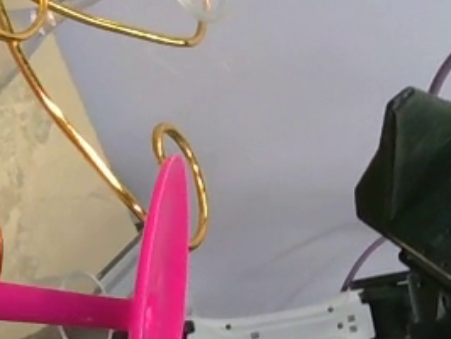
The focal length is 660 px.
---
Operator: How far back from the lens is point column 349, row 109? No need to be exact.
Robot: I'd say 792 millimetres.
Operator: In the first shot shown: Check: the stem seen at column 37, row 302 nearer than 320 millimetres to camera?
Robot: Yes.
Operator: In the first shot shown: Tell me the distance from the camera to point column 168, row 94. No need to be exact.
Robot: Around 834 millimetres.
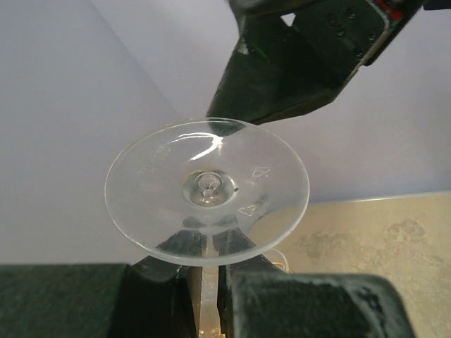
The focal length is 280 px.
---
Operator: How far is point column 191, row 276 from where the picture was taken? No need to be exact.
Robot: 71 millimetres or so.
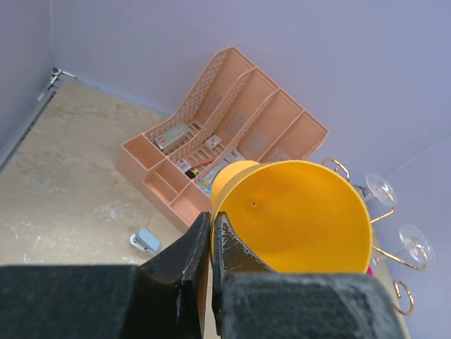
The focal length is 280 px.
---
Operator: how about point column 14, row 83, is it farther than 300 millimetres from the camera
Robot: Yes.
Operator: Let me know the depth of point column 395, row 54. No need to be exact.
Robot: That's 701 millimetres.
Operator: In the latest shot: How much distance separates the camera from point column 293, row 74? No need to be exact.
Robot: Maybe 753 millimetres.
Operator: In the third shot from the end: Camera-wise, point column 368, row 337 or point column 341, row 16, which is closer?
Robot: Pretty sure it's point column 368, row 337.
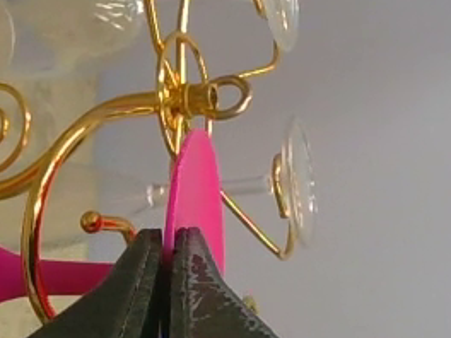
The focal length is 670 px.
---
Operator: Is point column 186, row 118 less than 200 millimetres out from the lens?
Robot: No.
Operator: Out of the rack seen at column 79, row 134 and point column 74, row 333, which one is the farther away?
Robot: The rack seen at column 79, row 134 is more distant.
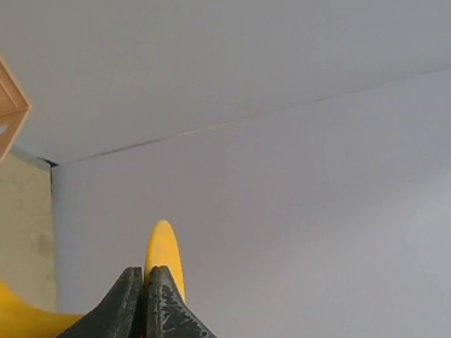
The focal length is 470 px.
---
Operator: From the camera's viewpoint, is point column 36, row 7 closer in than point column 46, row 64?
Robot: Yes.
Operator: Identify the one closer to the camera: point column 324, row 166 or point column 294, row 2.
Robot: Point column 294, row 2, I think.
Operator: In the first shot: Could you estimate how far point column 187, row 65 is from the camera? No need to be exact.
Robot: Estimated at 816 millimetres.
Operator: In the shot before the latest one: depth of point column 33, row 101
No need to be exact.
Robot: It's about 743 millimetres away.
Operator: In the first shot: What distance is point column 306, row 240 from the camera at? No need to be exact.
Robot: I'd say 859 millimetres.
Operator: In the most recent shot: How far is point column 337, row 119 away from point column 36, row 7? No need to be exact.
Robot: Close to 535 millimetres.
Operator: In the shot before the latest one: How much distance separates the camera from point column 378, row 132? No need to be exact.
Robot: That's 840 millimetres.
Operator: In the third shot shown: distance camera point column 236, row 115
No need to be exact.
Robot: 783 millimetres.
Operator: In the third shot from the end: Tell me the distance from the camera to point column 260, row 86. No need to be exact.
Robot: 700 millimetres.
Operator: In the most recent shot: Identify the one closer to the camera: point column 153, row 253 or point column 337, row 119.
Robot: Point column 153, row 253.
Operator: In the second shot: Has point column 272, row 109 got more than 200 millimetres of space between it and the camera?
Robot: No.
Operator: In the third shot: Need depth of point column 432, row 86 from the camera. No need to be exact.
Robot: Around 768 millimetres.
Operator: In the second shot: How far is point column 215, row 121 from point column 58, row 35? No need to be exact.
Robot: It comes to 732 millimetres.
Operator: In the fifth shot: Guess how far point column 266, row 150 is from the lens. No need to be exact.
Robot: The depth is 866 millimetres.
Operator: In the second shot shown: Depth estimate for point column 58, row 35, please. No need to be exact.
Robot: I'd estimate 649 millimetres.
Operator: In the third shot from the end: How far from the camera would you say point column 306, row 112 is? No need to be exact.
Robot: The depth is 672 millimetres.
